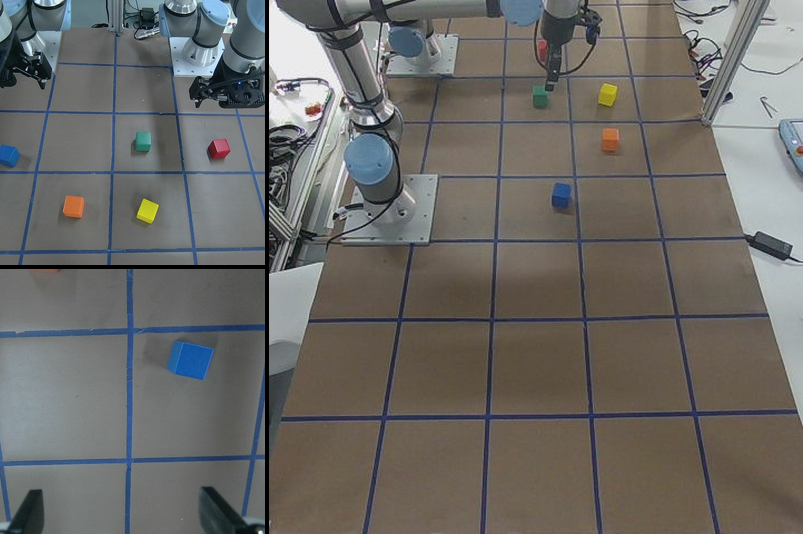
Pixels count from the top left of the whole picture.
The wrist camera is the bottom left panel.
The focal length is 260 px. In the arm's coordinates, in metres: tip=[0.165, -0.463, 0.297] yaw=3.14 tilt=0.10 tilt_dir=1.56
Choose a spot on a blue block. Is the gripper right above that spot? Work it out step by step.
Blue block: at (190, 360)
Spot straight below the gripper: (107, 398)
Gap right in the picture ≈ 0.126 m
Gap up in the picture ≈ 0.067 m
Picture right, in the arm's axes = (cos(yaw), sin(yaw)) = (cos(3.14), sin(3.14)) = (-1.000, 0.002)
Picture up, in the arm's axes = (-sin(yaw), cos(yaw)) = (-0.002, -1.000)
Move = gap right * picture right + gap up * picture up = 0.126 * (-1.000, 0.002) + 0.067 * (-0.002, -1.000) = (-0.126, -0.067) m
New position = tip + move = (0.165, -0.463) + (-0.126, -0.067) = (0.039, -0.530) m
Distance to move = sqrt((-0.126)^2 + (-0.067)^2) = 0.143 m
Lined up (within 0.02 m)? 0.143 >= 0.02, so no
